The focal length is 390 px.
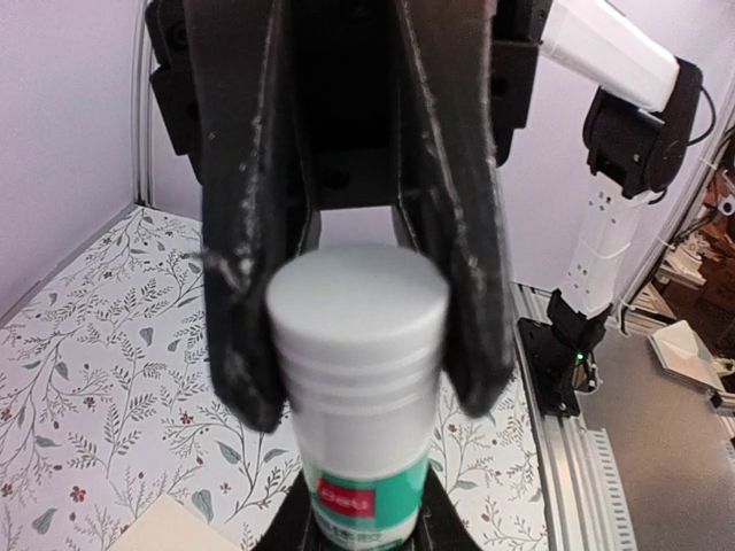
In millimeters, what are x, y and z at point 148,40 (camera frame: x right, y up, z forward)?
(-370, 394, 522)

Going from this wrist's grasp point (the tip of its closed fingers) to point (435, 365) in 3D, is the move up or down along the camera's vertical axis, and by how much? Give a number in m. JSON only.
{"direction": "up", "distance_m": 0.042}

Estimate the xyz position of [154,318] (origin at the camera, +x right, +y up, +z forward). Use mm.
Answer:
(-271, -62, 453)

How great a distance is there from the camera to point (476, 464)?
1.296 ft

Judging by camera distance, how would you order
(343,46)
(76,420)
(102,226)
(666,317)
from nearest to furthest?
1. (343,46)
2. (76,420)
3. (102,226)
4. (666,317)

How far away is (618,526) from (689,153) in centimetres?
62.8

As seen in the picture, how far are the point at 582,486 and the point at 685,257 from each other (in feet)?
3.58

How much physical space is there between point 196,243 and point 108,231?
166 millimetres

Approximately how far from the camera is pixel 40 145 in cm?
39.4

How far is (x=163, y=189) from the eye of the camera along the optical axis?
69.7 centimetres

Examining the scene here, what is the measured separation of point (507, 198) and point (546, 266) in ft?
0.58

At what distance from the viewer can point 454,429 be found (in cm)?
42.9

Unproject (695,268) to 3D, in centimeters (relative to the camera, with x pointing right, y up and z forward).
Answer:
(113.5, 0.9, 101.5)

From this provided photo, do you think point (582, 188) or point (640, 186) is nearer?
point (640, 186)

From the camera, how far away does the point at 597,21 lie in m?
0.18

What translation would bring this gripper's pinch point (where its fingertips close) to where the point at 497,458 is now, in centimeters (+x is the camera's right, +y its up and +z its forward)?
(15.6, -16.9, 31.3)

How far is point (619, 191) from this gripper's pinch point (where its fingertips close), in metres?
0.36

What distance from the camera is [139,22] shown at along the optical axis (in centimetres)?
49.5

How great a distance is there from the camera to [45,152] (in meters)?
0.41

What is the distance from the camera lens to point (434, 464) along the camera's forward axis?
15.23 inches

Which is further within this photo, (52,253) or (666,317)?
(666,317)

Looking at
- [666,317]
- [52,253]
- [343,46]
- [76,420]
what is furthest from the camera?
[666,317]

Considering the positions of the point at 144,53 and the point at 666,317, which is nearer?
the point at 144,53

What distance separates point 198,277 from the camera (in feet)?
1.77

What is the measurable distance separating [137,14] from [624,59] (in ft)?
2.27

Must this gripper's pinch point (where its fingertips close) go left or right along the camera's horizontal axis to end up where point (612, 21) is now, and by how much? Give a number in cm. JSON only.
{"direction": "right", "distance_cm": 16.0}

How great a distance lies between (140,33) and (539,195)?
753mm
